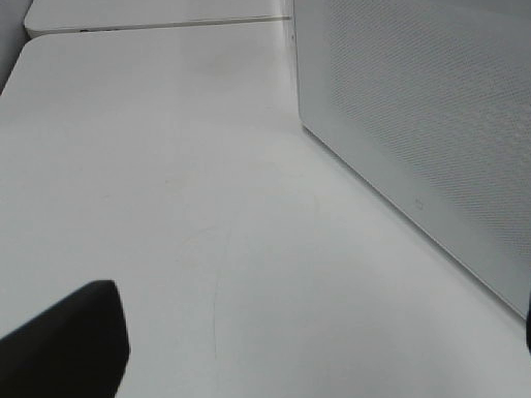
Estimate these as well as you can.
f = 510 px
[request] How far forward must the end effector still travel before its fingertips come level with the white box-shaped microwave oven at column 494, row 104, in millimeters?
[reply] 210
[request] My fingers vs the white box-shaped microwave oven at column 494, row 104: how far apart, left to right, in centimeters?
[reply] 10.4 right
